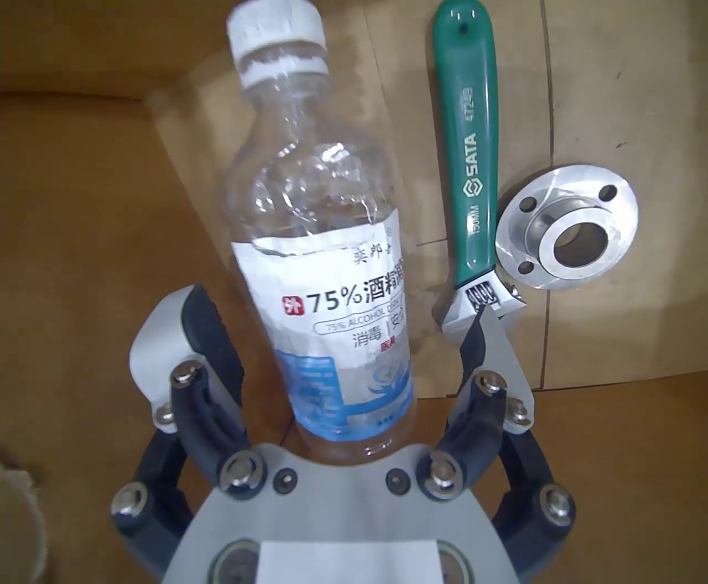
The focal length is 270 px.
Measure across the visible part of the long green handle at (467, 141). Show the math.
Actual size ≈ 2.0 cm
Edge pixels: (445, 144), (497, 139)
Apparent size = √((497 − 445)² + (144 − 139)²) = 52 px
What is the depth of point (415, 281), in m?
0.147
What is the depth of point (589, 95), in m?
0.093
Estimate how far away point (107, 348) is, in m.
0.117
